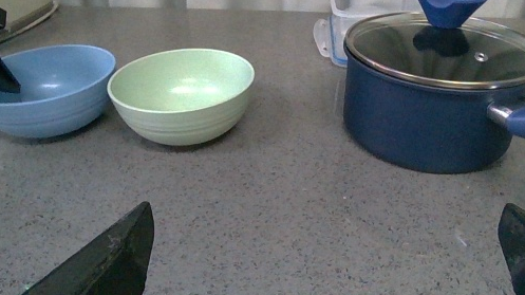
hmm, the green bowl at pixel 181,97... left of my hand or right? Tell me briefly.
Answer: I'd say left.
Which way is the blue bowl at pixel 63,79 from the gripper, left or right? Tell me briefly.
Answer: left
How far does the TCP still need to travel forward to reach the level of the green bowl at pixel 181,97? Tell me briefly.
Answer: About 12.8 inches.
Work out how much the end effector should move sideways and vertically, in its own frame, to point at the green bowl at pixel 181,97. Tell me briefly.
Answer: You'd move 4.7 inches left and 5.3 inches down.
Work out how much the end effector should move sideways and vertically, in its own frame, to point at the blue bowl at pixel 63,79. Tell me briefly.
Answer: Shift 9.9 inches left and 4.9 inches down.
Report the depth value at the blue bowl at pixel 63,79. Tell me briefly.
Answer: I'd say 18.2 inches.
